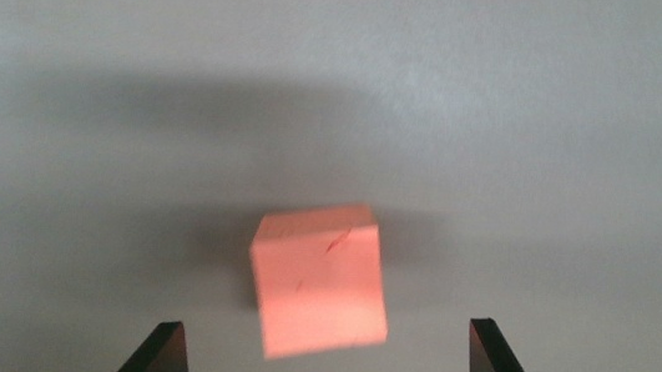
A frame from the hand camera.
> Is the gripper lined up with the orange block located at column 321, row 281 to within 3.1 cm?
Yes
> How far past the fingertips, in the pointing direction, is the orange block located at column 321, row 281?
Depth-wise, along the approach, the orange block located at column 321, row 281 lies in front of the fingers by 7.5 cm.
